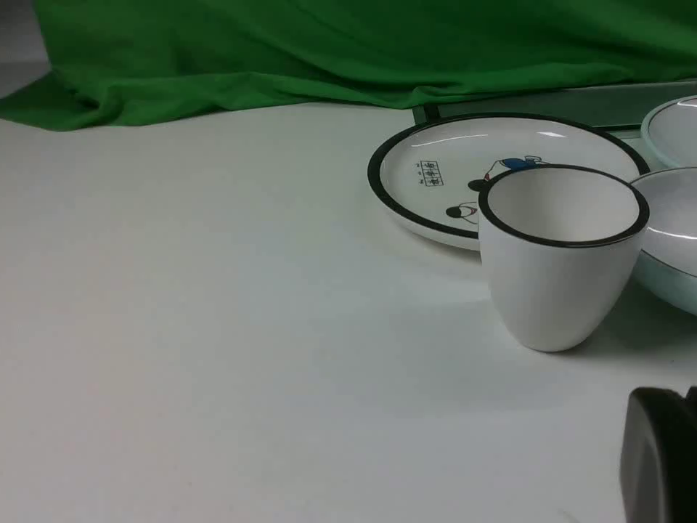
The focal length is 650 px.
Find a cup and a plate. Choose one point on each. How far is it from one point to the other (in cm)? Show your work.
Cup: pixel (564, 219), depth: about 33.2 cm
Plate: pixel (438, 160), depth: about 47.3 cm
Difference in the image plane: about 8.1 cm
Depth difference = 47.3 - 33.2 = 14.1 cm
Straight-line distance = sqrt(difference in the image plane^2 + depth difference^2) = sqrt(8.1^2 + 14.1^2) = 16.3 cm
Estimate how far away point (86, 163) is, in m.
0.499
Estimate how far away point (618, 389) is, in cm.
30.5
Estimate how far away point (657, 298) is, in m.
0.360
